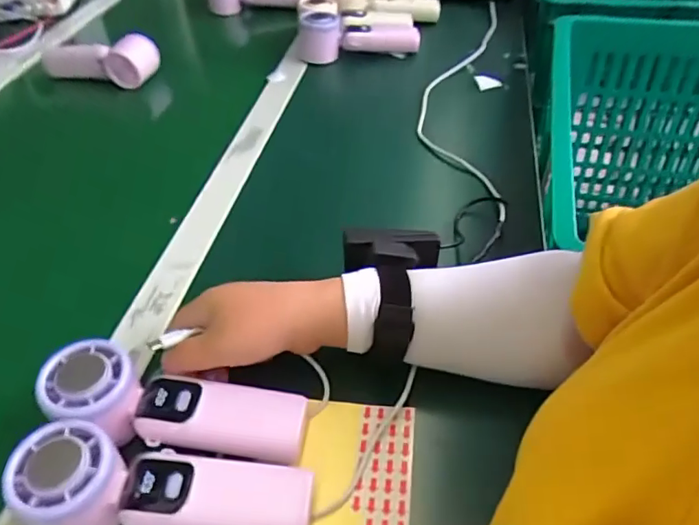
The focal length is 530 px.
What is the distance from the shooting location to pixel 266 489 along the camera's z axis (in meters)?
0.30

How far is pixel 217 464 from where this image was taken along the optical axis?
1.017 feet

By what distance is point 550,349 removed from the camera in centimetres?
35.3

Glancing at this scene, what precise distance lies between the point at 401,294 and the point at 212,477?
6.24 inches

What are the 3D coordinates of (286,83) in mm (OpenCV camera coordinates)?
(-85, -238, 705)

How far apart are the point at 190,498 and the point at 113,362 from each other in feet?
0.34

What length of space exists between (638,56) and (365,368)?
576 millimetres

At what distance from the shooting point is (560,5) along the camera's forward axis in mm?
694

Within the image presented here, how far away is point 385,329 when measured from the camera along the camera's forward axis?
346 mm

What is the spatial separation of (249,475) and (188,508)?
0.04 meters

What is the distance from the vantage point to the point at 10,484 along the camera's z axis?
28.2 centimetres

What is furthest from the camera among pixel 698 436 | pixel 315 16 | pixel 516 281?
pixel 315 16

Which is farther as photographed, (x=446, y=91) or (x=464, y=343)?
(x=446, y=91)

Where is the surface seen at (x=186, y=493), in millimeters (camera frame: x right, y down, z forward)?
(-91, 128, 295)

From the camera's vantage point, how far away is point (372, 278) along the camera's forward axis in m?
0.35

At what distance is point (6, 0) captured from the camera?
3.042 ft

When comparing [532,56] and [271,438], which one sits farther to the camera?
[532,56]

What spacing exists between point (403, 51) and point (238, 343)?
546 mm

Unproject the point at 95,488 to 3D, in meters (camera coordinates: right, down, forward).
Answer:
(-0.137, 0.122, 0.285)

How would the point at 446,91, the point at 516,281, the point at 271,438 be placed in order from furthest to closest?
1. the point at 446,91
2. the point at 516,281
3. the point at 271,438

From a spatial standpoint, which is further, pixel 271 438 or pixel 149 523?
pixel 271 438

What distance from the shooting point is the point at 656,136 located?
0.76 m

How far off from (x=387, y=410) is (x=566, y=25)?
557mm
